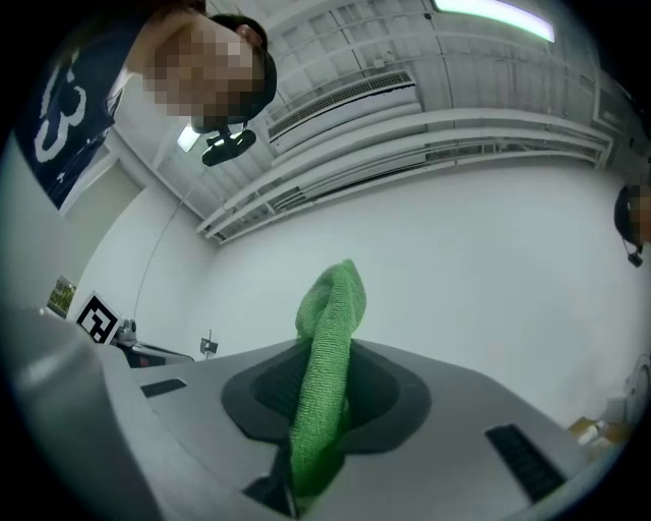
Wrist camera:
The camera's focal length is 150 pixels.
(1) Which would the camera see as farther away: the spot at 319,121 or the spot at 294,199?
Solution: spot at 294,199
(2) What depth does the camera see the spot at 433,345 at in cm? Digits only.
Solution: 55.9
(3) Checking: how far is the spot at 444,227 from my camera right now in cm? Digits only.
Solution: 85.7
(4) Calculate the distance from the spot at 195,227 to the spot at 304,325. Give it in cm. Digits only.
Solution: 322.6
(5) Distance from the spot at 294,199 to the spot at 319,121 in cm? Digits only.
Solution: 88.4
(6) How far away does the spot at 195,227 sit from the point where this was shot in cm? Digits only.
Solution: 223.5
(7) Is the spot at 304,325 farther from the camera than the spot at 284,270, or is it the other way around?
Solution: spot at 284,270
